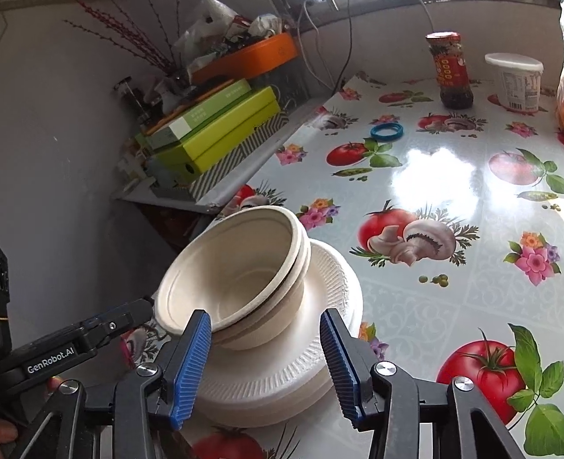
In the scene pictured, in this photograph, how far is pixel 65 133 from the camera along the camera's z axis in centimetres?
75.7

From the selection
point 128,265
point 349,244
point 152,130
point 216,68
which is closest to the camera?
point 349,244

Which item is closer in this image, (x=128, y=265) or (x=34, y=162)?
(x=34, y=162)

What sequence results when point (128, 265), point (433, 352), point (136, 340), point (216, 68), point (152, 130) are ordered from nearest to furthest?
1. point (433, 352)
2. point (136, 340)
3. point (152, 130)
4. point (216, 68)
5. point (128, 265)

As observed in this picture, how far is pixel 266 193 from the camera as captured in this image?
41.5 cm

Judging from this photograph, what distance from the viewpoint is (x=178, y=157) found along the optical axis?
0.520m

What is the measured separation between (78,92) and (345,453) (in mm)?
1248

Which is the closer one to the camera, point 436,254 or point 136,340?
point 436,254

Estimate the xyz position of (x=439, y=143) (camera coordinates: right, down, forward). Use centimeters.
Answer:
(22.3, -12.3, 32.7)

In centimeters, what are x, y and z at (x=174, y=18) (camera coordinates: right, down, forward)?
(-32.9, -69.4, 64.3)

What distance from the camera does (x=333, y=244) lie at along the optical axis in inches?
10.93

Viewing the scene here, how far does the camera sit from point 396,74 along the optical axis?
56.8 cm

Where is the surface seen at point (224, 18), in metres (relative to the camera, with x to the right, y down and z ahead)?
(-0.143, -0.579, 0.574)

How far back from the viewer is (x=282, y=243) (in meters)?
0.228

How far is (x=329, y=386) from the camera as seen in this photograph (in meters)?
0.159

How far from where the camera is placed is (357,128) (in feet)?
1.507

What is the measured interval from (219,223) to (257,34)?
1.828ft

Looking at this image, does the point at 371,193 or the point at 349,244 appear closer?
the point at 349,244

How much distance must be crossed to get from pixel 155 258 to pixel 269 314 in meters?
1.112

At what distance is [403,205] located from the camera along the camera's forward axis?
275 millimetres

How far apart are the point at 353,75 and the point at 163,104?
2.105 ft

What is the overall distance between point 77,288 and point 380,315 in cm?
112.8

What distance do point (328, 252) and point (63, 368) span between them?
21.7 cm
